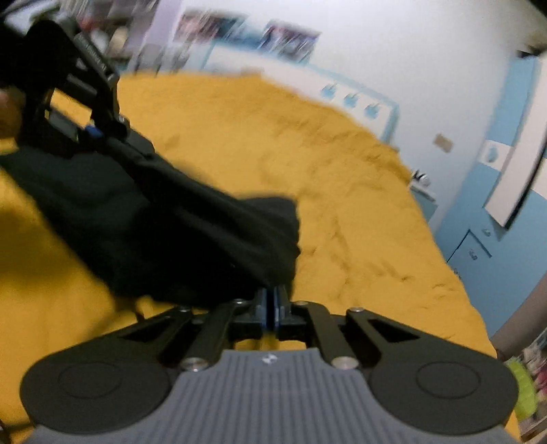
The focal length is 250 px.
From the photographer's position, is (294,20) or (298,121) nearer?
(298,121)

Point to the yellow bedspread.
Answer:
[308,164]

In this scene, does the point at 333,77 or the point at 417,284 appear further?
the point at 333,77

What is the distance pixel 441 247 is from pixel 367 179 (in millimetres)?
1555

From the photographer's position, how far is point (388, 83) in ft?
5.283

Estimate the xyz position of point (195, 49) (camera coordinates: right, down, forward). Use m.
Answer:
(-0.675, -1.635, 1.842)

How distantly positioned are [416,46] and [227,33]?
1.581 m

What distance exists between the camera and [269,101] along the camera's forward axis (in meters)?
1.359

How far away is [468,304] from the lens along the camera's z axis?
32.1 cm

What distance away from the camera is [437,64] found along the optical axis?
1.396m

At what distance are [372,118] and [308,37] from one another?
83.4 centimetres

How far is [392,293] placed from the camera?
0.947 ft

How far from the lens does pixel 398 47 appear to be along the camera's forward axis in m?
1.446

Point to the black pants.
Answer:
[178, 239]

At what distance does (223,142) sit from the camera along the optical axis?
594mm

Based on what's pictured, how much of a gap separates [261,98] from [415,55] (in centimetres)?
133.7

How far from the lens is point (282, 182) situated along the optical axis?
1.497ft

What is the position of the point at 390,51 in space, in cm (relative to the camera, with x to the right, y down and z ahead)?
(94.1, -138.2, 148.1)

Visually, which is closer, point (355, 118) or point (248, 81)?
point (248, 81)
